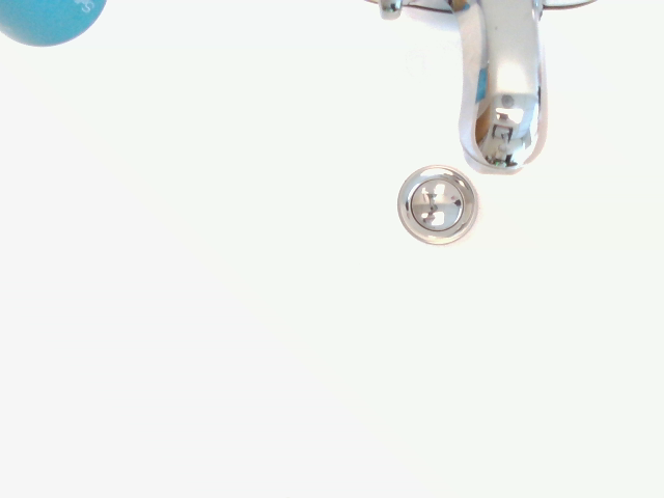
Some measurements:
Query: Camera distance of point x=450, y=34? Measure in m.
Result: approximately 0.437 metres
